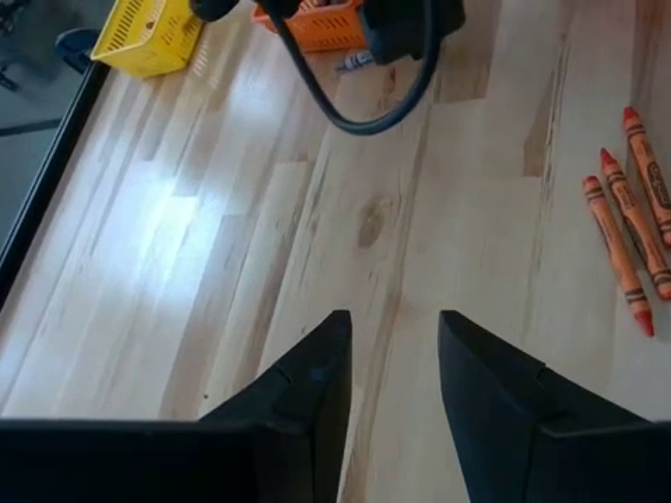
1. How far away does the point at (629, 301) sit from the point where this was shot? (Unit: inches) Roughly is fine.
It's about 9 inches away.
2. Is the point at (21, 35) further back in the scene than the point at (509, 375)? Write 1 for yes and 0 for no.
1
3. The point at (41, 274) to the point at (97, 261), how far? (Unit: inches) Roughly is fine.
~4 inches
